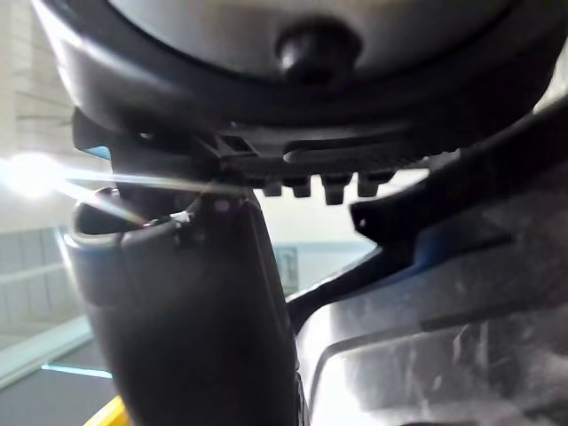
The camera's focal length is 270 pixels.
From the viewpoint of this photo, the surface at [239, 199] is 6.9cm away.
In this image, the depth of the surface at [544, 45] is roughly 5.0cm.
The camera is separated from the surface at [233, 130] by 6.1cm.
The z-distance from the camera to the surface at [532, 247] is 5.1cm.
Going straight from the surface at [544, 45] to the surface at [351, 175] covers 5.1cm.
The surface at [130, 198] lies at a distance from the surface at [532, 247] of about 9.0cm.
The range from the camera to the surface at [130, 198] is 6.8cm.
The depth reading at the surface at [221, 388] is 6.9cm.
